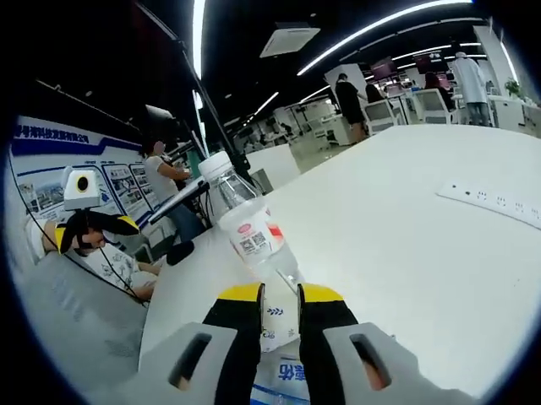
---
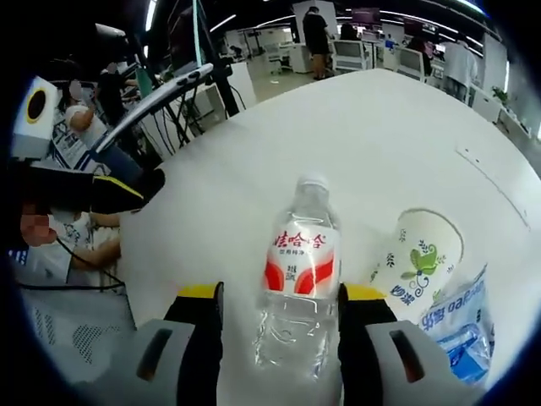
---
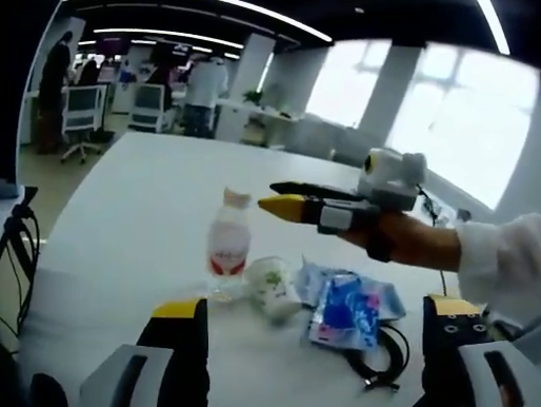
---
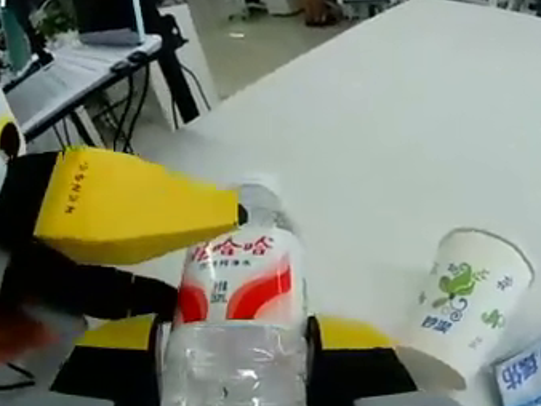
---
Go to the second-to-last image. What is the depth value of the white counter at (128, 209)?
approximately 17.0 inches
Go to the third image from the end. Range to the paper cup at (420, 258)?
approximately 3.2 inches
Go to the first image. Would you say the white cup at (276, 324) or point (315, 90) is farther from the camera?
point (315, 90)
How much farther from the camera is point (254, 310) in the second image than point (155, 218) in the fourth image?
2.8 inches
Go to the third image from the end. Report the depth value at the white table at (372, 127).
approximately 10.6 inches
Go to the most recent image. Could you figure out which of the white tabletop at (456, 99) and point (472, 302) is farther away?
the white tabletop at (456, 99)
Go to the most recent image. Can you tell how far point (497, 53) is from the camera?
approximately 18.5 inches
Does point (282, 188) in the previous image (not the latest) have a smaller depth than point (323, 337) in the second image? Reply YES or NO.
NO
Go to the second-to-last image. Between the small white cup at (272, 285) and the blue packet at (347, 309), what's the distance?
approximately 4.9 inches
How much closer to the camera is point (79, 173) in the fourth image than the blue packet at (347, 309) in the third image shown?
9.3 inches
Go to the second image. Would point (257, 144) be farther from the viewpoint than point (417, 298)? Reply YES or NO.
YES
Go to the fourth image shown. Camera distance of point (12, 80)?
approximately 34.7 inches
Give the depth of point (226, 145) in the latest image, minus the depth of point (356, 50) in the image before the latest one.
-111.5 inches
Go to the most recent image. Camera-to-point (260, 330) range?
approximately 3.8 inches
